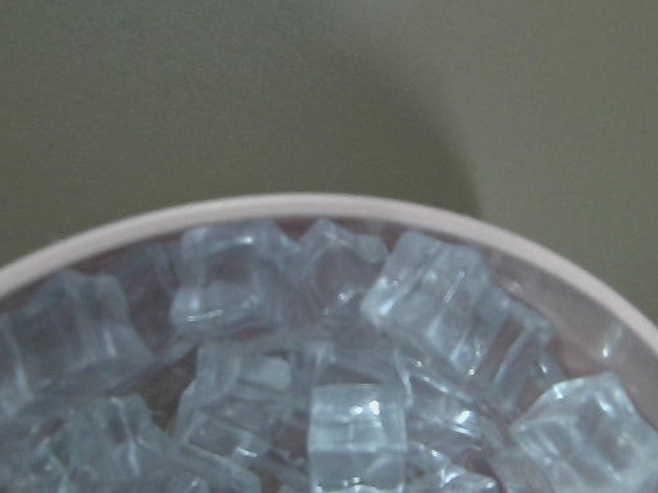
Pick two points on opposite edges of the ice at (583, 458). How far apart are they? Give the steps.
Physical span ≈ 2.8 cm
Edges: (551, 483), (640, 417)
Span in the image = √((640 − 551)² + (483 − 417)²) = 111 px
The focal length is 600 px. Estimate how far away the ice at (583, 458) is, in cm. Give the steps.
Distance from the camera = focal length × physical span / span in the image = 600 × 2.8 / 111 = 15.1 cm
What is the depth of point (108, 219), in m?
0.189
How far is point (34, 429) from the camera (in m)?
0.148
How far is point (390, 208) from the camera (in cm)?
20.1
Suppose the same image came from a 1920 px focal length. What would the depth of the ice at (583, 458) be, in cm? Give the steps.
Distance from the camera = focal length × physical span / span in the image = 1920 × 2.8 / 111 = 48.4 cm
